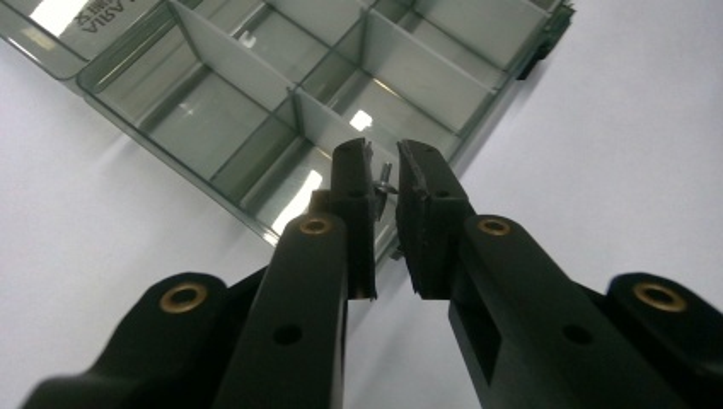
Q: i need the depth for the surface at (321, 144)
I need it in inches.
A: about 6.8 in
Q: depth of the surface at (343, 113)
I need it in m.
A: about 0.184 m
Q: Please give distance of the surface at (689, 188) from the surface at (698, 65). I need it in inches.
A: about 3.2 in
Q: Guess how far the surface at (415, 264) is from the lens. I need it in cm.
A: about 9.2 cm
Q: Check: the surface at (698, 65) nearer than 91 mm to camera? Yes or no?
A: no
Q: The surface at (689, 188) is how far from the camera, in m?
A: about 0.193 m
